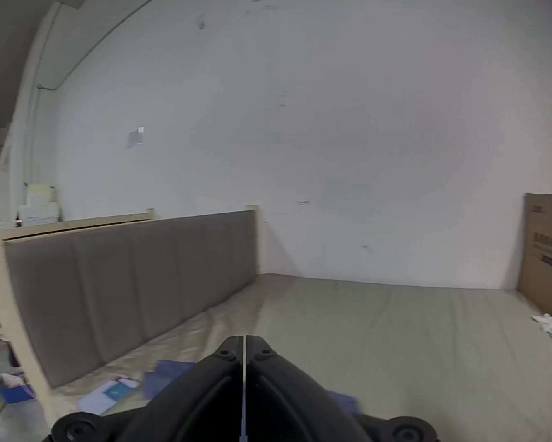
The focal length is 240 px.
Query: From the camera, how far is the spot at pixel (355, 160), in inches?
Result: 43.9
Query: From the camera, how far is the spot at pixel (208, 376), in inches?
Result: 2.7
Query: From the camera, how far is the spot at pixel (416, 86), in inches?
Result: 37.5
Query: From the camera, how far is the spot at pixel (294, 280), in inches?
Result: 46.3
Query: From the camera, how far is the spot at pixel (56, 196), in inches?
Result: 94.2
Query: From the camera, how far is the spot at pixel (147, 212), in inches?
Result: 60.6
